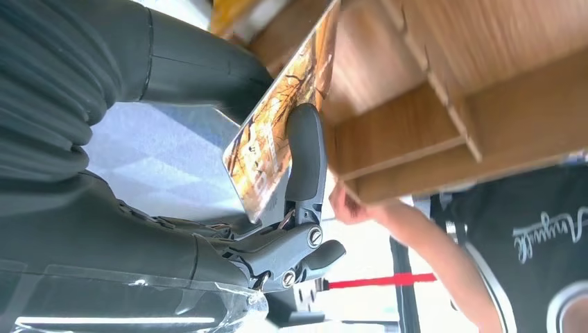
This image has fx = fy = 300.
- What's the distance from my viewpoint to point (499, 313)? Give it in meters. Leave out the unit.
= 0.675
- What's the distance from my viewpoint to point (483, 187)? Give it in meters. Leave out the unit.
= 0.810
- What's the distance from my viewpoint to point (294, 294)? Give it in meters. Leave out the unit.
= 1.201
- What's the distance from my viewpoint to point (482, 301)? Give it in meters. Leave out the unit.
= 0.677
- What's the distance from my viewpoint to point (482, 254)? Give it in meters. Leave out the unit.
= 0.761
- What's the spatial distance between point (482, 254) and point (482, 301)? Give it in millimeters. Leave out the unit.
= 129
